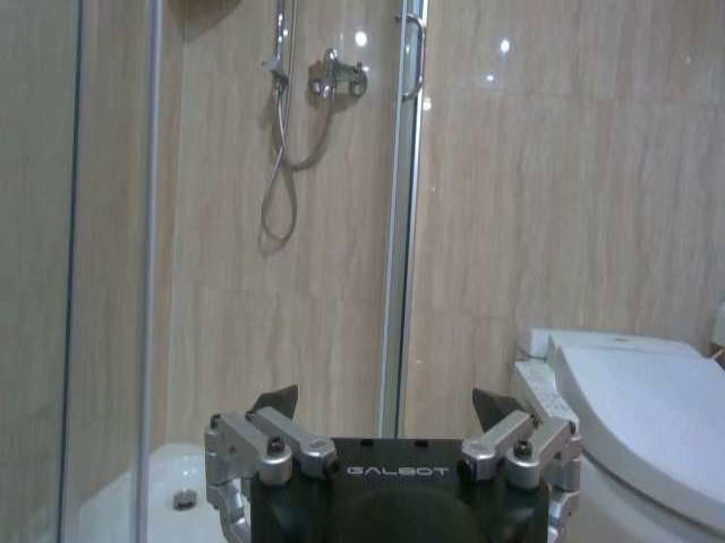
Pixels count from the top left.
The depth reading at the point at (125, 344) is 1.1 meters.
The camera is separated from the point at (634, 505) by 0.7 meters.
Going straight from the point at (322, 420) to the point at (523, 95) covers 1.1 meters.
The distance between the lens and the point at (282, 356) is 1.3 meters.
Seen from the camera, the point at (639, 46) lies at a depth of 1.3 meters.
